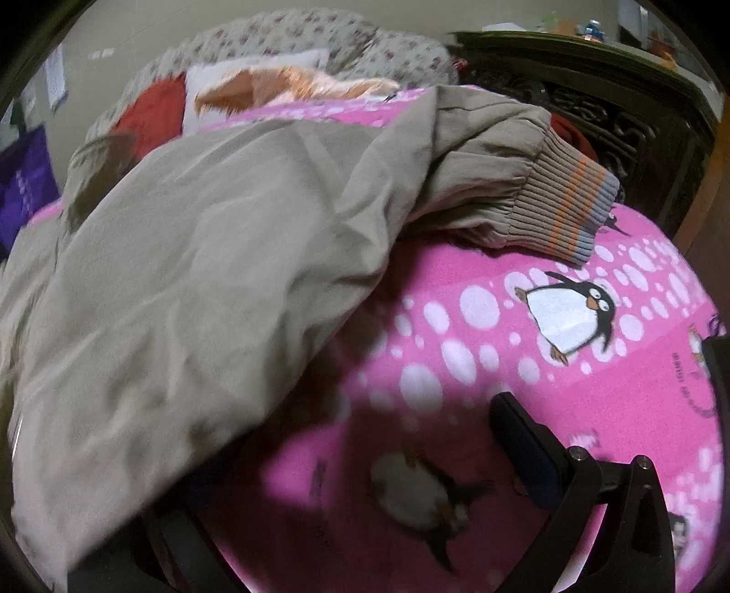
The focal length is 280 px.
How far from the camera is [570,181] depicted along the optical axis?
0.093 meters

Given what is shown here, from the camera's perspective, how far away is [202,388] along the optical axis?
0.063m

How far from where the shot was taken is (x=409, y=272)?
0.472ft

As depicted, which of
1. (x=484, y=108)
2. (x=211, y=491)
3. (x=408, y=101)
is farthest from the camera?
(x=408, y=101)

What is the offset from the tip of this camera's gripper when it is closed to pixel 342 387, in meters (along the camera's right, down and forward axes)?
(-0.012, -0.005, -0.013)

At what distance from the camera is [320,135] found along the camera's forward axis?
0.383 feet

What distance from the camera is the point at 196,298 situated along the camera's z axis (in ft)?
0.245

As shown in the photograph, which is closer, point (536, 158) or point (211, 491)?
point (211, 491)

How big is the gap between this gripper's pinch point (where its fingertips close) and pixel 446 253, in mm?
81

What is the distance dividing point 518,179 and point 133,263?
0.154 metres

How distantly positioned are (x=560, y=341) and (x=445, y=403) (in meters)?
0.059

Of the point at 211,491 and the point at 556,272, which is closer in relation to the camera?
the point at 211,491

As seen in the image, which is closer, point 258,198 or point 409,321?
point 258,198

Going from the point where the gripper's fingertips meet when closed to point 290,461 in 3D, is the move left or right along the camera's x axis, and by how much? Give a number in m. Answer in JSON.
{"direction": "left", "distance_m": 0.032}

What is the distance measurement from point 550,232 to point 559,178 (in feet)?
0.093

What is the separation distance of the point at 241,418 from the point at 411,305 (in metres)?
0.094

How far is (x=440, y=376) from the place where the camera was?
0.380 ft

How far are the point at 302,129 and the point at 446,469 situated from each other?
166 millimetres

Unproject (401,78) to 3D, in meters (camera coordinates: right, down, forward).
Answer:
(0.087, -0.641, 0.567)

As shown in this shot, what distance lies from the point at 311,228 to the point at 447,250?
8.8 cm

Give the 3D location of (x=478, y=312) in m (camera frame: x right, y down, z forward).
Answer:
(0.051, 0.000, 0.125)

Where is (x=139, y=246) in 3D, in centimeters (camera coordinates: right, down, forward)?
(-8.5, -2.5, 7.6)

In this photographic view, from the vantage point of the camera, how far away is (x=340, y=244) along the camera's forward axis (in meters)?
0.082

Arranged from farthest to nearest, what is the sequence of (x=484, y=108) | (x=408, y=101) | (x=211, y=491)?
1. (x=408, y=101)
2. (x=484, y=108)
3. (x=211, y=491)

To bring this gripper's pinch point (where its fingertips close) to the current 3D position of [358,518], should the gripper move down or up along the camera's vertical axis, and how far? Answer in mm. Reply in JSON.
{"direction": "down", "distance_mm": 41}

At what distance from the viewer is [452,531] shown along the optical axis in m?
0.079

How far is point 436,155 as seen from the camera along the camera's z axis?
0.095 meters
